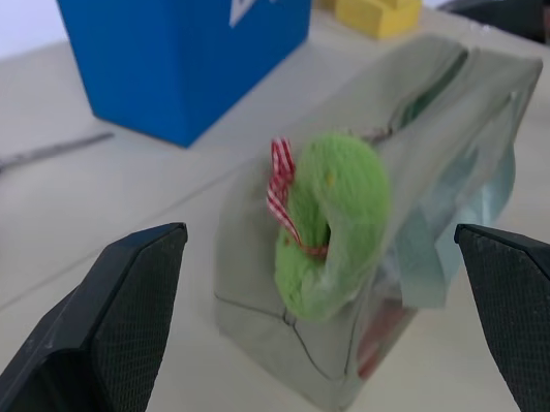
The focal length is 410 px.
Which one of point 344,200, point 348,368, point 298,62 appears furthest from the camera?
point 298,62

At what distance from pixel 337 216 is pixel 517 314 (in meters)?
0.062

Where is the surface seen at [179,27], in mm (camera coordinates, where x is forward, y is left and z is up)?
(337, 78, 147)

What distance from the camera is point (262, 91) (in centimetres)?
49.7

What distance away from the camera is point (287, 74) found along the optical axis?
528 millimetres

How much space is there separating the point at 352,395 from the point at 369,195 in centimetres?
15.8

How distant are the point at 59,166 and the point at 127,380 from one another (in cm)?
38.2

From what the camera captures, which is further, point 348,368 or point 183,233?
point 348,368

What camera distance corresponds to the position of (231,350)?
260 mm

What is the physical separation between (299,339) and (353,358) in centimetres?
3.0

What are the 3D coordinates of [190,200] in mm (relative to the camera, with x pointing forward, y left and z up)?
(363, 74, 5)

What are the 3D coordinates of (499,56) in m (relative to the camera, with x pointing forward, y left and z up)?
(0.239, -0.134, 0.090)

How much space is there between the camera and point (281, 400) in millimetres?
241

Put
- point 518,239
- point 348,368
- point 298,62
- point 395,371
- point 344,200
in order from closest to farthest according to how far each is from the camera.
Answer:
point 518,239
point 344,200
point 348,368
point 395,371
point 298,62

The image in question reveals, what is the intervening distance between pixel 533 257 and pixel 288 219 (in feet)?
0.304

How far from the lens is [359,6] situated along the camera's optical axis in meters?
0.635

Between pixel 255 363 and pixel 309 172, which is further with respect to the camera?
pixel 255 363

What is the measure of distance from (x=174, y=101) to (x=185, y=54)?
47 millimetres

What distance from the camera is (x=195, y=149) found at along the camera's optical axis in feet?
1.365

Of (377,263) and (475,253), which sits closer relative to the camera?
(475,253)

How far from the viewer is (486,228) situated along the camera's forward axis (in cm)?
9.4

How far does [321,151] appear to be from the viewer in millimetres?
132

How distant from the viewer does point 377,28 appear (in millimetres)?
620
